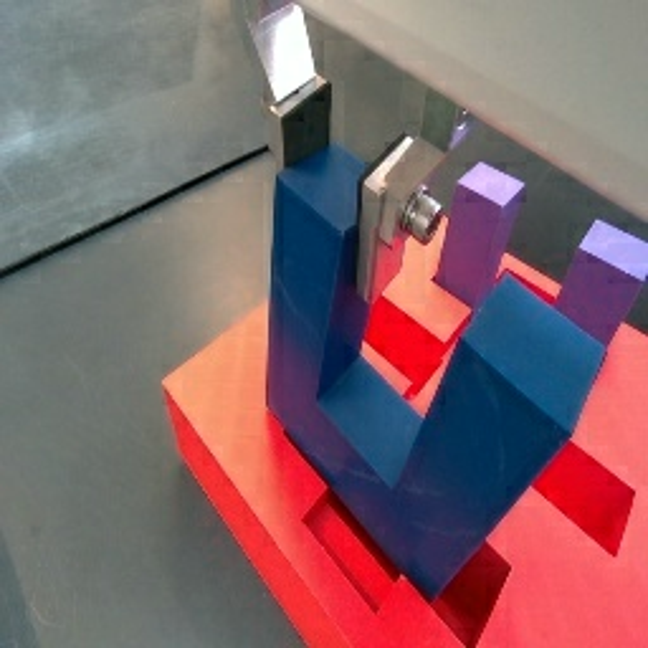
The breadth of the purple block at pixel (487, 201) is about 3.4cm.
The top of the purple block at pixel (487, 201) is 10.9cm above the tabletop.
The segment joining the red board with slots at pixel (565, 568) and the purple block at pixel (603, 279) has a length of 10.6cm.
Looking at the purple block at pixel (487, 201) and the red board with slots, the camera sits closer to the red board with slots.
